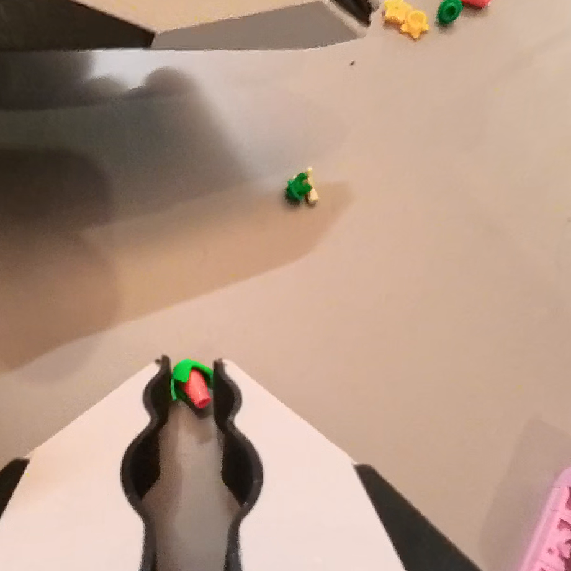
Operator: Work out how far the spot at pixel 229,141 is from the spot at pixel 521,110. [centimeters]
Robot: About 11 cm.
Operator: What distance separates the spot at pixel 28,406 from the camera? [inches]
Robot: About 5 in.
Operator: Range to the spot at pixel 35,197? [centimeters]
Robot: About 16 cm.
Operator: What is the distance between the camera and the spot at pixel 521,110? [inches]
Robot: About 9 in.
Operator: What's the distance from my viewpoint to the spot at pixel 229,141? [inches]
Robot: About 7 in.
